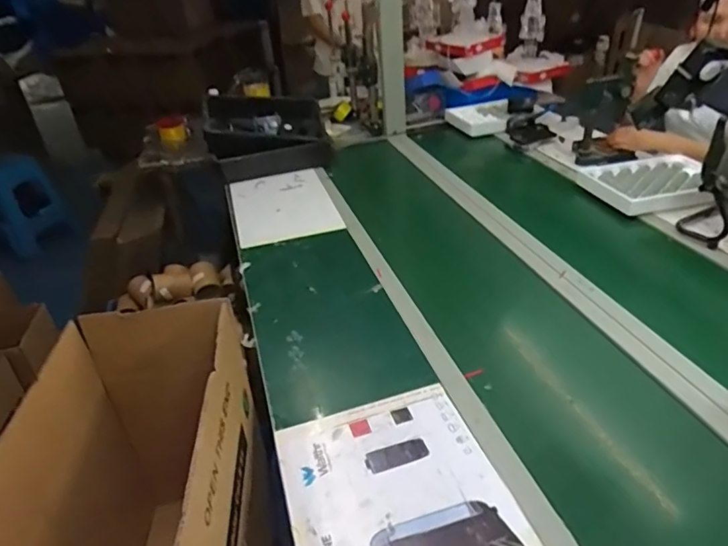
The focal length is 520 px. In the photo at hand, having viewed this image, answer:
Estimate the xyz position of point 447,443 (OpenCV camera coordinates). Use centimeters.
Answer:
(12.8, 26.3, 80.9)

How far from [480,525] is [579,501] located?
51.2 cm

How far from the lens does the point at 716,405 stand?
2.747ft

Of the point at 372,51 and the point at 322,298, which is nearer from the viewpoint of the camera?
the point at 322,298

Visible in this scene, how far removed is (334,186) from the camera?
1741 mm

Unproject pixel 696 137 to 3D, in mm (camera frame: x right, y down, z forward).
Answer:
(1154, -470, 1820)

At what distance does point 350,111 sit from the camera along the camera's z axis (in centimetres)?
217.1

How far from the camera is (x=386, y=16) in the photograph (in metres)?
1.801

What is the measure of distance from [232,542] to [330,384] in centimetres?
31.8

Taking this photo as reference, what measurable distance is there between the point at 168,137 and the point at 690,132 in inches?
78.73

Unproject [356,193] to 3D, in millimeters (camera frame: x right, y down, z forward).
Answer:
(-24, -259, 1707)

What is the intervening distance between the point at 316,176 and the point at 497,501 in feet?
3.970

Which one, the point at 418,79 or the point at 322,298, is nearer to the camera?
the point at 322,298

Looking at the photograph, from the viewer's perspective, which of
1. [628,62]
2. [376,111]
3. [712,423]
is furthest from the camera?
[376,111]

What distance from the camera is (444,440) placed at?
0.815 metres

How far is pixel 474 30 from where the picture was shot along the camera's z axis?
211.8 centimetres

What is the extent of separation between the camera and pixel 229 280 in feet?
5.674

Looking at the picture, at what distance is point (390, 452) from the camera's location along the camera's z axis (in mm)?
804

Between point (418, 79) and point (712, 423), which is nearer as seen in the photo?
point (712, 423)

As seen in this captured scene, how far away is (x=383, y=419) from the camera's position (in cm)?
85.8

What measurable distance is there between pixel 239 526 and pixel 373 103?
1.688 m

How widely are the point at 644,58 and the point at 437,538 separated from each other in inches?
57.94

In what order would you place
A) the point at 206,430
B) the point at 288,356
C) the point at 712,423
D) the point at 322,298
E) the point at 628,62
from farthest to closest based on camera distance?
the point at 628,62 > the point at 322,298 > the point at 288,356 > the point at 712,423 > the point at 206,430
